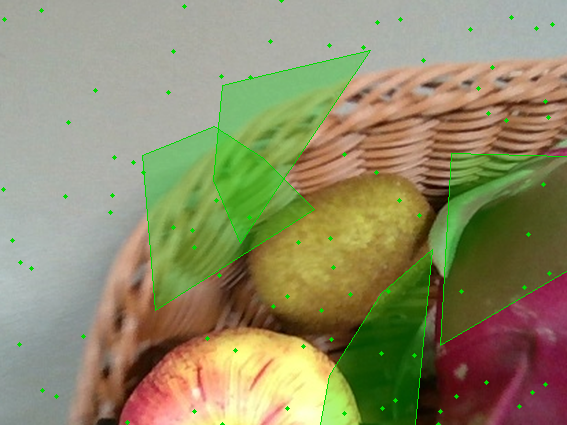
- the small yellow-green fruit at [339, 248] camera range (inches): 6.6
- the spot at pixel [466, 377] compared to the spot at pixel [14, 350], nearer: spot at pixel [466, 377]
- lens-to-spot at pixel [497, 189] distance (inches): 6.7
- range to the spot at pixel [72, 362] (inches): 8.7
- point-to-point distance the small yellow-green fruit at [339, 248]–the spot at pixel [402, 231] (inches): 0.8
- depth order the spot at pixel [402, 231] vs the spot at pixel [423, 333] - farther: spot at pixel [423, 333]
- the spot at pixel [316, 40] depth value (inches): 9.6
